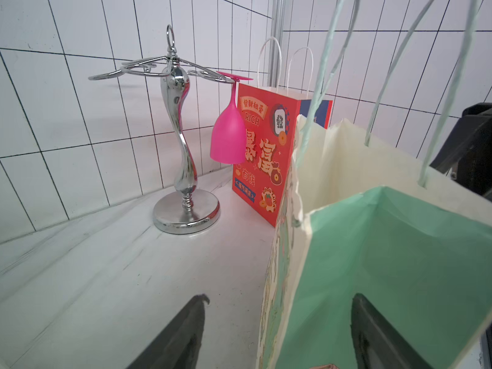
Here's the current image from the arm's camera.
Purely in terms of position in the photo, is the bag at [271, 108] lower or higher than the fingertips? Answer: Higher
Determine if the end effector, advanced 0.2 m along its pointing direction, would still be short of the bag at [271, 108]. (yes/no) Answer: Yes
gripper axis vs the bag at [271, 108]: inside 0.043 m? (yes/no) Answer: Yes
